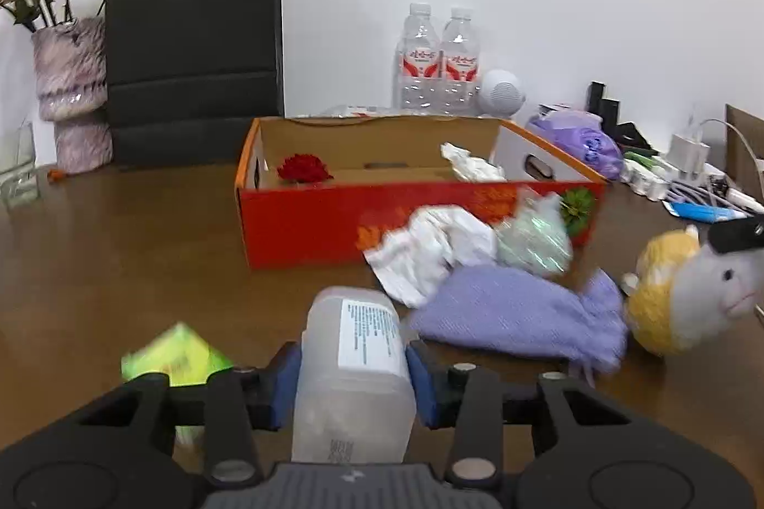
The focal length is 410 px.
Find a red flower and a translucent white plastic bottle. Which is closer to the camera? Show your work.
Red flower: at (303, 169), depth: about 44.0 cm
Translucent white plastic bottle: at (355, 365), depth: about 11.6 cm
Compare the depths: 11.6 < 44.0
Closer: translucent white plastic bottle
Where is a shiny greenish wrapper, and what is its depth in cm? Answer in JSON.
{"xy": [536, 233], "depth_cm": 27.4}
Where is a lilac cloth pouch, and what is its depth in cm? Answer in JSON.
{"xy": [517, 315], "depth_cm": 23.1}
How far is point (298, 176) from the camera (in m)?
0.436
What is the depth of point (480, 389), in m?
0.090
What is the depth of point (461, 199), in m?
0.311
